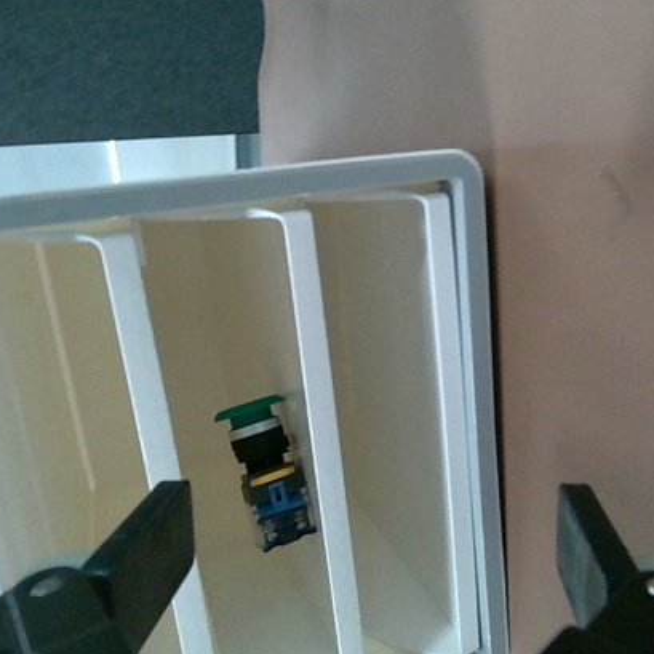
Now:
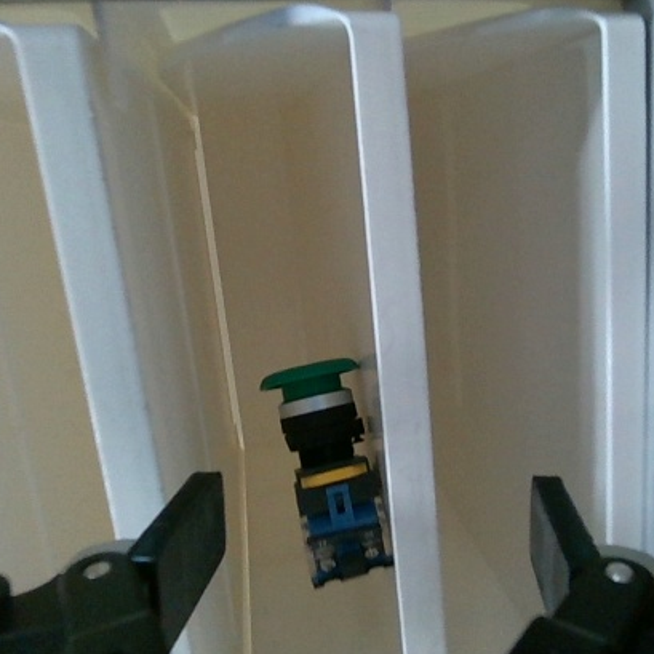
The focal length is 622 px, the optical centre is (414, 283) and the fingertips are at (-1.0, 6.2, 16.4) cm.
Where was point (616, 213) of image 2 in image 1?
[439, 302]
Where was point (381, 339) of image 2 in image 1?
[308, 391]
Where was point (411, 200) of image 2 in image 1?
[323, 314]
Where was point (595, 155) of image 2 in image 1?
[426, 270]
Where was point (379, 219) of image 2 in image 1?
[304, 325]
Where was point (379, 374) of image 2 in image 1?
[308, 412]
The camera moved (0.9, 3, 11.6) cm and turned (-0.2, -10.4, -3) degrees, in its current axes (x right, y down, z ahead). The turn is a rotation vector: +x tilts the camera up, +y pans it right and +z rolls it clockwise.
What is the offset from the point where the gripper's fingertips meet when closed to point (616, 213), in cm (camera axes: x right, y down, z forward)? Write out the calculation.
Same point in image 1: (439, 302)
Lens distortion: small
With the camera's turn undone = (439, 302) rotated by (0.2, 10.4, 3) degrees = (553, 305)
Parallax in y = 305 - 213 = 92 px
Pixels from centre = 305 - 283 = 22 px
Depth = (focal length * move down - pixels from centre * move ahead) / parallax = (622 * 3 - 22 * 11.6) / 92 = (1866 - 255.2) / 92 = 1610.8 / 92 = 17.5 cm
Right of the camera = (x - centre x) * depth / focal length = (616 - 414) * 17.5 / 622 = 5.7 cm
Down from the camera = (y - centre y) * depth / focal length = (213 - 283) * 17.5 / 622 = -2.0 cm
Offset = (right, down, depth) - fingertips = (5.7, -2.0, 17.5) - (-1.0, 6.2, 16.4) = (6.7, -8.2, 1.1) cm
Is that point where the fingertips would close? no
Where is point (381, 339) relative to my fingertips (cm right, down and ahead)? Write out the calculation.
Same point in image 1: (308, 391)
Lens distortion: small
With the camera's turn undone = (308, 391) rotated by (0.2, 10.4, 3) degrees = (417, 384)
Parallax in y = 384 - 339 = 45 px
Pixels from centre = 384 - 283 = 101 px
Depth = (focal length * move down - pixels from centre * move ahead) / parallax = (622 * 3 - 101 * 11.6) / 45 = (1866 - 1171.6) / 45 = 694.4 / 45 = 15.4 cm
Right of the camera = (x - centre x) * depth / focal length = (381 - 414) * 15.4 / 622 = -0.8 cm
Down from the camera = (y - centre y) * depth / focal length = (339 - 283) * 15.4 / 622 = 1.4 cm
Offset = (right, down, depth) - fingertips = (-0.8, 1.4, 15.4) - (-1.0, 6.2, 16.4) = (0.2, -4.8, -1.0) cm
Is that point where the fingertips would close? no
